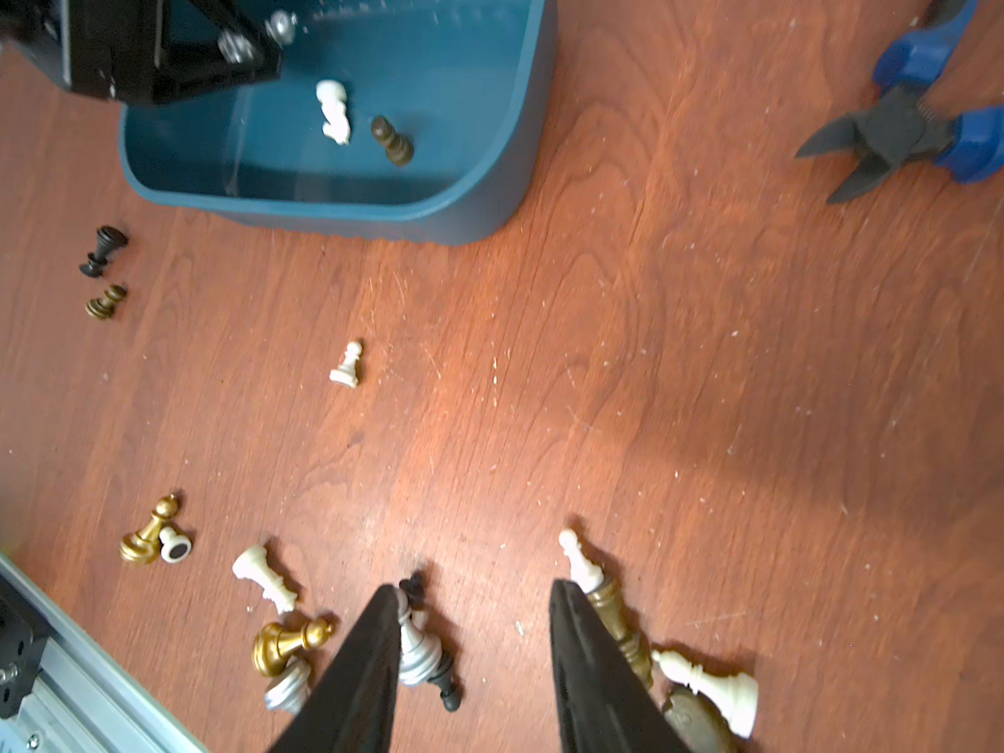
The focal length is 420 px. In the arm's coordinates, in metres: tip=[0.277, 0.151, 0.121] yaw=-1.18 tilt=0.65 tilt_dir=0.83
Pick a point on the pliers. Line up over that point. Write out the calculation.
Pliers: at (897, 134)
Going straight down, the gripper lands at: (559, 512)
Error right in the picture ≈ 0.129 m
Error up in the picture ≈ 0.137 m
Picture right, in the arm's axes = (cos(yaw), sin(yaw)) = (cos(-1.18), sin(-1.18)) = (0.381, -0.925)
Picture up, in the arm's axes = (-sin(yaw), cos(yaw)) = (0.925, 0.381)
Move = error right * picture right + error up * picture up = 0.129 * (0.381, -0.925) + 0.137 * (0.925, 0.381) = (0.176, -0.067) m
Goal = tip + move = (0.277, 0.151) + (0.176, -0.067) = (0.453, 0.084) m
Length of the move = sqrt(0.176^2 + (-0.067)^2) = 0.188 m
Lined up to begin with (within 0.02 m)? 0.188 >= 0.02, so no
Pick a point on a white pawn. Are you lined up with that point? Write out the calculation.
White pawn: at (252, 568)
Going straight down, the gripper lands at: (559, 512)
Error right in the picture ≈ -0.180 m
Error up in the picture ≈ -0.041 m
Picture right, in the arm's axes = (cos(yaw), sin(yaw)) = (cos(-1.18), sin(-1.18)) = (0.381, -0.925)
Picture up, in the arm's axes = (-sin(yaw), cos(yaw)) = (0.925, 0.381)
Move = error right * picture right + error up * picture up = -0.180 * (0.381, -0.925) + (-0.041) * (0.925, 0.381) = (-0.107, 0.151) m
Goal = tip + move = (0.277, 0.151) + (-0.107, 0.151) = (0.170, 0.302) m
Length of the move = sqrt((-0.107)^2 + 0.151^2) = 0.185 m
Lined up (within 0.02 m)? 0.185 >= 0.02, so no
